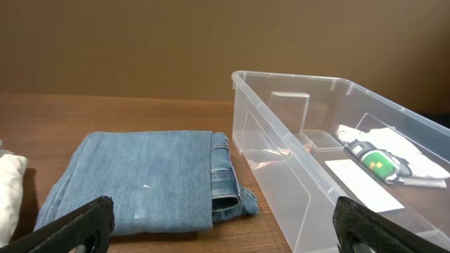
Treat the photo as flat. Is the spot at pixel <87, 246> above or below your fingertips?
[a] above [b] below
[b]
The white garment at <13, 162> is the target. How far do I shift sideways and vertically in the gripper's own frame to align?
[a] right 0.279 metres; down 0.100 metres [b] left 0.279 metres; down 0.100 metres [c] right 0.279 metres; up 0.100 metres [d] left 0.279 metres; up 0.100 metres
[b]
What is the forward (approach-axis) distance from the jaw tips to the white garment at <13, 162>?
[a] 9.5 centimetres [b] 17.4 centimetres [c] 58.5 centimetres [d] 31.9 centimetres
[b]
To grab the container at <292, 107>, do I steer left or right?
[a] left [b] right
[b]
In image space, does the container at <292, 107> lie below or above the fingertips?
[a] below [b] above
[b]
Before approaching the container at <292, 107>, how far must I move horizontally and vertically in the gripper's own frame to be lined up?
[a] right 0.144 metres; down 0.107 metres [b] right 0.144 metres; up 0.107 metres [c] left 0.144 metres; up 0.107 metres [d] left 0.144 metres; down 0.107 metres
[a]
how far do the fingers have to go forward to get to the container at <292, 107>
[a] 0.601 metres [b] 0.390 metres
[b]
